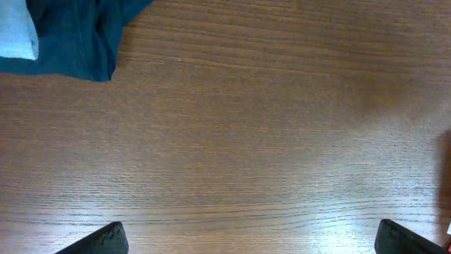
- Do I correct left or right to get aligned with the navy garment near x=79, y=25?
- left
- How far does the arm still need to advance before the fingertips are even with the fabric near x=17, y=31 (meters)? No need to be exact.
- 0.09 meters
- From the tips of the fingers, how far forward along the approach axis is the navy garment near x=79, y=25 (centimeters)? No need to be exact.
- 12 centimeters
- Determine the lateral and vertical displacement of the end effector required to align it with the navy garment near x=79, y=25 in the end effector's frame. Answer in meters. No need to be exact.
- left 0.12 meters, up 0.07 meters
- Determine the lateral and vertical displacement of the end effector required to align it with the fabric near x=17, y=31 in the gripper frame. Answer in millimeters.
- left 132 millimeters, up 66 millimeters
